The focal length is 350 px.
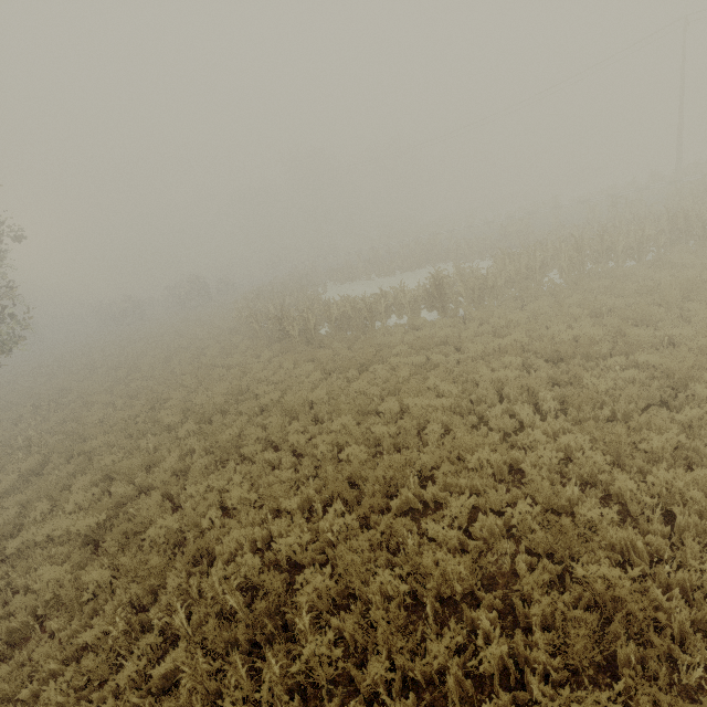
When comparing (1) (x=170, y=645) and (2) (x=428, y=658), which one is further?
(1) (x=170, y=645)

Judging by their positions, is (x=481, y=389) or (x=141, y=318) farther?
(x=141, y=318)

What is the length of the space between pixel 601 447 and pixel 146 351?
2554 cm

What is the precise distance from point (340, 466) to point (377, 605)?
9.37ft

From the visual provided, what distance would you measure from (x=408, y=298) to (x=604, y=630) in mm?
13624

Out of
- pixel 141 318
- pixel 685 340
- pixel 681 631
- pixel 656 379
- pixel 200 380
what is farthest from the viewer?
pixel 141 318

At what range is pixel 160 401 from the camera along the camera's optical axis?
45.7ft

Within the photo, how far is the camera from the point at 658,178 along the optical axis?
29.2m

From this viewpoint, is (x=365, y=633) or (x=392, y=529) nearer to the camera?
(x=365, y=633)

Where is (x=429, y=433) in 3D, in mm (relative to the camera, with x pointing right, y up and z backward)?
(1621, -1716, -7574)

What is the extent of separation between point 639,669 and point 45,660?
7740mm

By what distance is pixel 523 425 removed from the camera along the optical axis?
761 centimetres

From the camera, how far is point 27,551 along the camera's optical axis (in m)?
7.72

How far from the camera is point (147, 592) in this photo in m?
5.94

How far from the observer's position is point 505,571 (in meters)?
4.92

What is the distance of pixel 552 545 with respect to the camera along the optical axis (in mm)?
4895

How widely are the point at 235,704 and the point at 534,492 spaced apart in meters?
4.92

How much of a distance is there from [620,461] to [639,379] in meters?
2.58

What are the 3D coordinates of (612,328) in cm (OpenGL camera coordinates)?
(717, 69, -978)

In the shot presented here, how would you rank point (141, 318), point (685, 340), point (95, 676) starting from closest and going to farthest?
point (95, 676) < point (685, 340) < point (141, 318)

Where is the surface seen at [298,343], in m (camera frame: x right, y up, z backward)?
(-2.48, 0.48, -16.06)

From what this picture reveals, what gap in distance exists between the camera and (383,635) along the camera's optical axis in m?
4.11

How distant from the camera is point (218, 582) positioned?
5.21 metres
